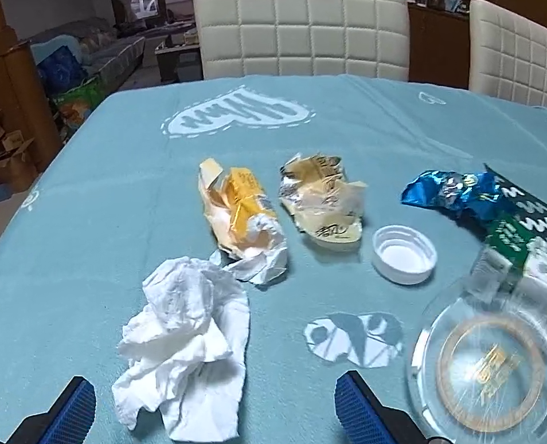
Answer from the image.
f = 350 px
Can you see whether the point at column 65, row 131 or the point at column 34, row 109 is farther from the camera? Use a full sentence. As for the point at column 65, row 131 and the point at column 34, row 109, the farther away is the point at column 65, row 131.
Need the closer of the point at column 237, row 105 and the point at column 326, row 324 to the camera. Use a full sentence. The point at column 237, row 105 and the point at column 326, row 324 differ in depth, and the closer of them is the point at column 326, row 324.
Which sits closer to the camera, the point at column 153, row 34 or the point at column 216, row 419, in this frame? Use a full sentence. Of the point at column 216, row 419 and the point at column 153, row 34, the one nearer the lens is the point at column 216, row 419.
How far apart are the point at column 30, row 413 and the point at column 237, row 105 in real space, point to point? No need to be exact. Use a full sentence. The estimated distance from the point at column 237, row 105 to the point at column 30, row 413 is 38 cm.
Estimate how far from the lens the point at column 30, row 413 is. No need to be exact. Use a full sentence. Relative to the camera, the point at column 30, row 413 sits at a depth of 12 cm.
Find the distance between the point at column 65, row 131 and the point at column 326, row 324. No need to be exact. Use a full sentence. Between the point at column 65, row 131 and the point at column 326, row 324, the distance is 258 cm.
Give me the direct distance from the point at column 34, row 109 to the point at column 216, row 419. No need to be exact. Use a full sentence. The vector from the point at column 34, row 109 to the point at column 216, row 419 has a length of 226 cm.
